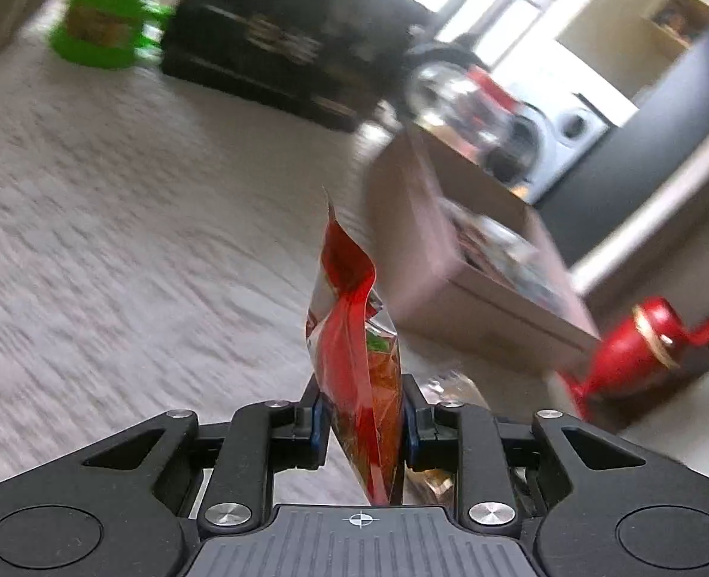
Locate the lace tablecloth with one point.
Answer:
[59,240]

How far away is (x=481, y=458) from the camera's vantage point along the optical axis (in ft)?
0.258

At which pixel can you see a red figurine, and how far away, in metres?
(639, 348), 1.276 metres

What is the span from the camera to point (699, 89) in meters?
1.156

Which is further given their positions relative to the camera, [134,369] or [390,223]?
[390,223]

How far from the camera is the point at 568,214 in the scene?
5.203ft

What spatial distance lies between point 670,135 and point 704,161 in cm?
19.6

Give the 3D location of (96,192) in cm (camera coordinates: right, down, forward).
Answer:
(-14.4, -5.3, 21.6)

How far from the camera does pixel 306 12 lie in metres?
0.334

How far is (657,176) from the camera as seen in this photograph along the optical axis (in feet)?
4.225

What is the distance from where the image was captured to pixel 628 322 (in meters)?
1.355

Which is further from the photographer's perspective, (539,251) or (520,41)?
(520,41)

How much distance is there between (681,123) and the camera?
1221 mm

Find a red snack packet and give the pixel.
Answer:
(355,360)

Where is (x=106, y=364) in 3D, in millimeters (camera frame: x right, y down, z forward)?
(-105, 33, 168)

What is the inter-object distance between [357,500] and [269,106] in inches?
13.64

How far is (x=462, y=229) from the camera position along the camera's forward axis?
1.108 feet

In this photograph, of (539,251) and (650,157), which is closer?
(539,251)

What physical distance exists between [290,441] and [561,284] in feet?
1.274

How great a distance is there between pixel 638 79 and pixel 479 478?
7.077 feet
